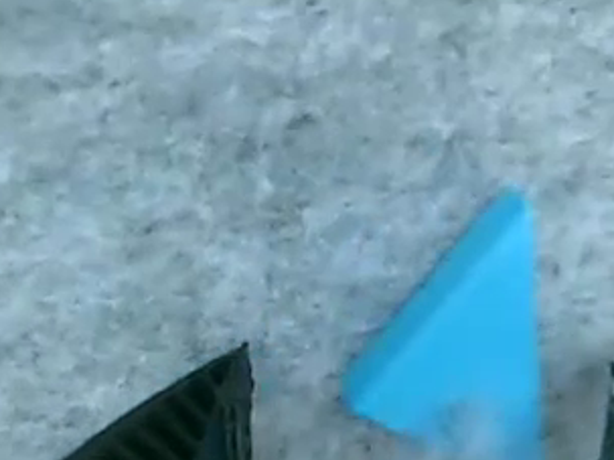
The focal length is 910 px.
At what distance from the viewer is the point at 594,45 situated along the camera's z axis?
0.14 meters

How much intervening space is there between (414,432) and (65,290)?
0.186 feet

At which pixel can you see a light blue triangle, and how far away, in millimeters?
(463, 331), 131 millimeters

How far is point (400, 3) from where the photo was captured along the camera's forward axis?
134 mm

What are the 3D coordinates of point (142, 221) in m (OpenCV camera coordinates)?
(-0.025, -0.001, 0.142)

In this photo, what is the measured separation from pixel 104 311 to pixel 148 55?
39 mm

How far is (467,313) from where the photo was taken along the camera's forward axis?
0.13 meters

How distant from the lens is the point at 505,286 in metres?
0.13

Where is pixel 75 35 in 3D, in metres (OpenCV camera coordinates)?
(-0.034, -0.029, 0.135)

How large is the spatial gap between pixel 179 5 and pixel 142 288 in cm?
4.4

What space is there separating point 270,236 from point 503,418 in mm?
45

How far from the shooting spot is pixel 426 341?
13.1 cm

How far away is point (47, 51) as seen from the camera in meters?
0.14

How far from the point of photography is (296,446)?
0.445 ft

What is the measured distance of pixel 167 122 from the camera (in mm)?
136
